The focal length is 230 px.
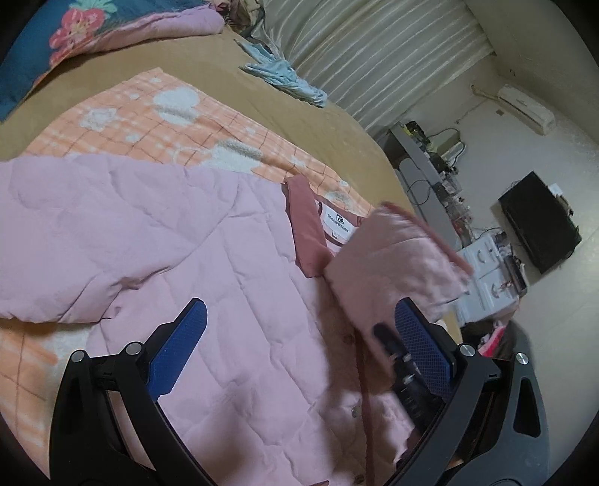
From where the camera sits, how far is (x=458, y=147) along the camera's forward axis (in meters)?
2.014

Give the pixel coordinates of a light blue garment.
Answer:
[285, 75]

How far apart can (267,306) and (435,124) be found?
3173 millimetres

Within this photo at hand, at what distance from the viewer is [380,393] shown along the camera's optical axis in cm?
24.1

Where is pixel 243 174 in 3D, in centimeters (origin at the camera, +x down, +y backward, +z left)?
(-8.9, -30.5, 7.6)

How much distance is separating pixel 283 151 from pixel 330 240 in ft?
0.713

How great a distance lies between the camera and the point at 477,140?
1814mm

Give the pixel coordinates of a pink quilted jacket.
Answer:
(195, 269)

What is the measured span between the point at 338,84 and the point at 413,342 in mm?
2636

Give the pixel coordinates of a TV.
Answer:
(539, 228)

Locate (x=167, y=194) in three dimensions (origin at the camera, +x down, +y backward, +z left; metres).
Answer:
(-0.043, -0.199, 0.130)

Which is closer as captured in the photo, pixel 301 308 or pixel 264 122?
pixel 301 308

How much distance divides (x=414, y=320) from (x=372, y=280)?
0.523 feet

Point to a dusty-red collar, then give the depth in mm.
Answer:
(307, 232), 320 mm

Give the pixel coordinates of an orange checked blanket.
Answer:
(157,116)

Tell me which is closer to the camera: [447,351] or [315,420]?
[447,351]

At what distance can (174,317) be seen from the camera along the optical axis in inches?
5.78

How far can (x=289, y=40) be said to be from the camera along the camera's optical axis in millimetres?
1657

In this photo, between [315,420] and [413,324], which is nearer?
[413,324]

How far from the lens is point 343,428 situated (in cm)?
18.6

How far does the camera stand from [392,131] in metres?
2.419

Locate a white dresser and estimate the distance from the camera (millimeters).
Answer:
(487, 277), 1133 millimeters

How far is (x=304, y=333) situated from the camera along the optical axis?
0.767 feet
